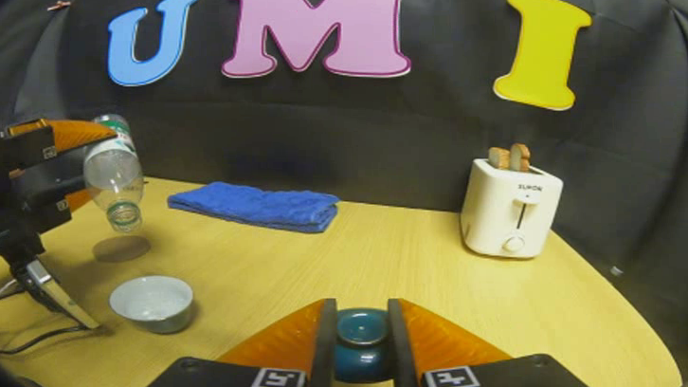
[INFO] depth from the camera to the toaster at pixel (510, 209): 363 millimeters
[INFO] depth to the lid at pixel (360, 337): 111 millimeters
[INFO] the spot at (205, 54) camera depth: 496 millimeters
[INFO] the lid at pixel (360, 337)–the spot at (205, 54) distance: 653 millimeters
